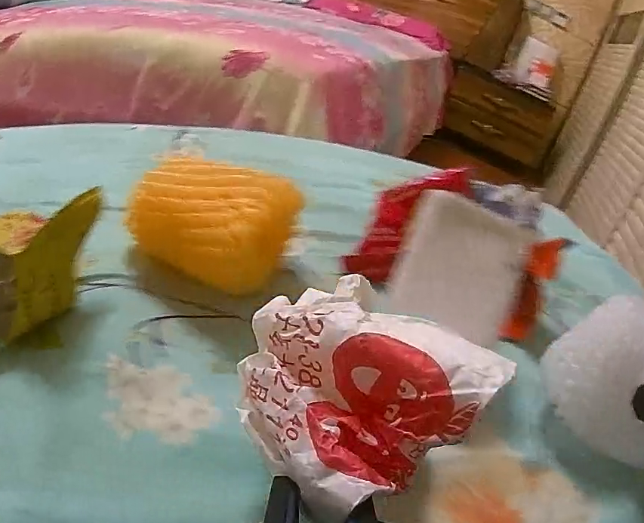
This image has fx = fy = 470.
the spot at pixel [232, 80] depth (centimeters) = 64.3
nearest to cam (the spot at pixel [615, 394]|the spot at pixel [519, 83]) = spot at pixel [615, 394]
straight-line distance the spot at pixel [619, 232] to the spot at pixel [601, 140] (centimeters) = 72.8
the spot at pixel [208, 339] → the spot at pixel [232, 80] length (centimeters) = 55.1
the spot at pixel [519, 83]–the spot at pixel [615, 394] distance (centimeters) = 230.8
